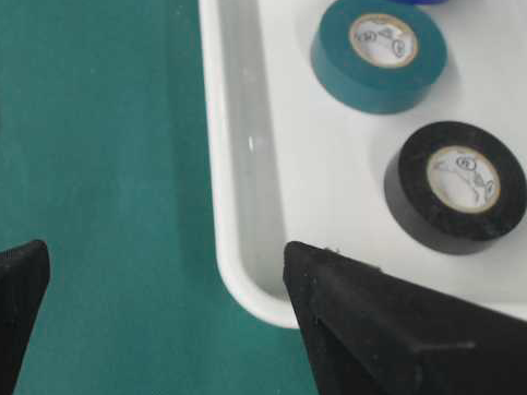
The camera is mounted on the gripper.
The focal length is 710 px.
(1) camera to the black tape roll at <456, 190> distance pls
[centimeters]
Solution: 34.7
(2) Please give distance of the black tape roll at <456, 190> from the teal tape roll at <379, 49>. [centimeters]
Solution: 9.0
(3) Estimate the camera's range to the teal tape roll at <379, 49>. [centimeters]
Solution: 38.2
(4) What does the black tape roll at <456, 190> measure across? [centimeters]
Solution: 6.3
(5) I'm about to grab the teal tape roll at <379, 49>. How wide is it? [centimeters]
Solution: 6.7
